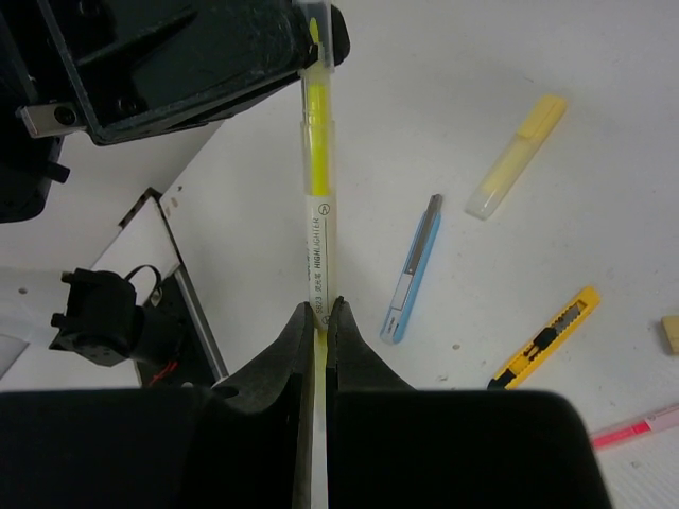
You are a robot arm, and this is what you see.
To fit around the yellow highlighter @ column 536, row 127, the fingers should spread 2.4 cm.
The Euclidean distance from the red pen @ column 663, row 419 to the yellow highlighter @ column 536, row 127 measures 22.7 cm.
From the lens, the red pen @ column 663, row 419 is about 24.1 cm away.
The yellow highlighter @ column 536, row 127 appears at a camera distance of 34.3 cm.
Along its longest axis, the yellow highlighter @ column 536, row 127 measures 11.9 cm.
